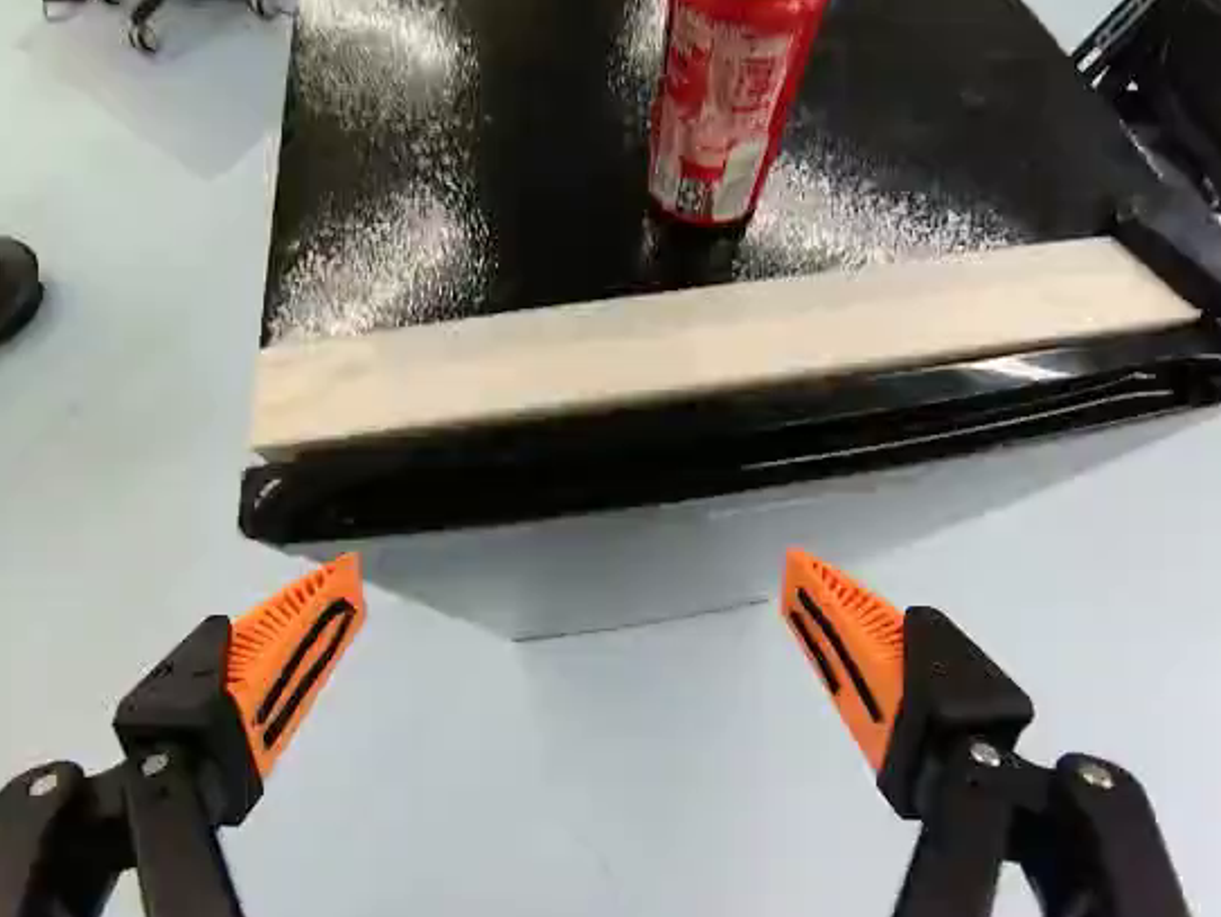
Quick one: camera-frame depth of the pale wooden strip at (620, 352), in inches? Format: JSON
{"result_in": 9.3}
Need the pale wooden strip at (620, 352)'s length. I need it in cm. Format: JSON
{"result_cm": 41.5}
